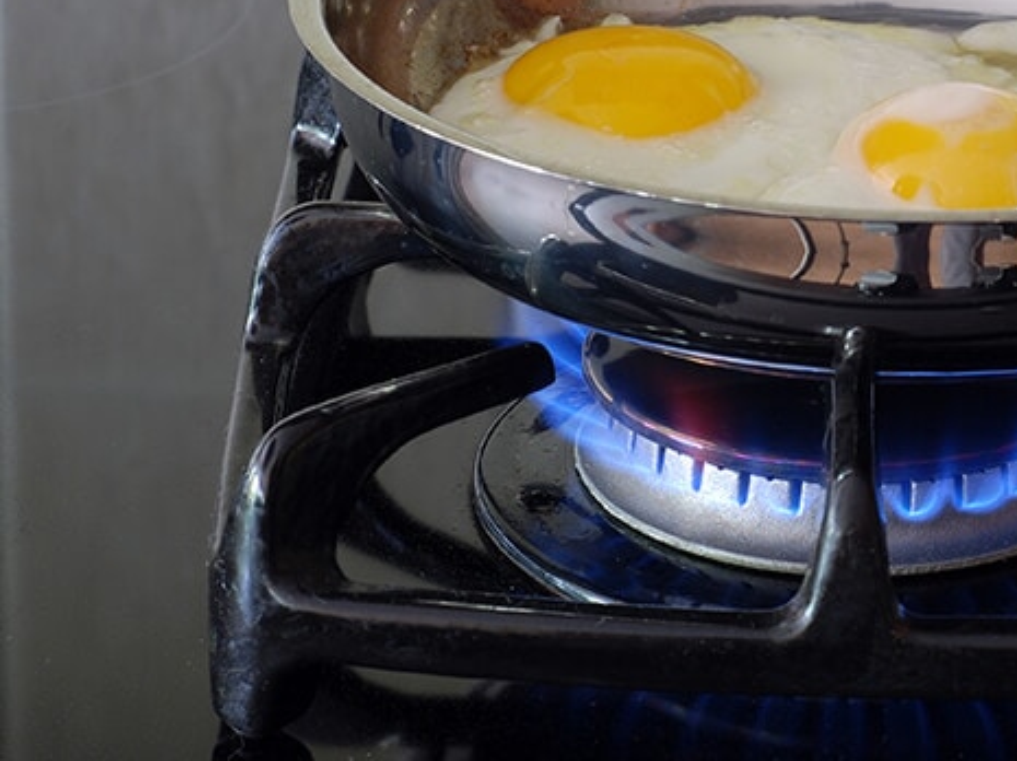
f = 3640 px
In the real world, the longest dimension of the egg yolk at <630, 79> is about 45mm.
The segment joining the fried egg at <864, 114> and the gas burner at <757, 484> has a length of 84mm.
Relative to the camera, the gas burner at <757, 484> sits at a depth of 595mm.
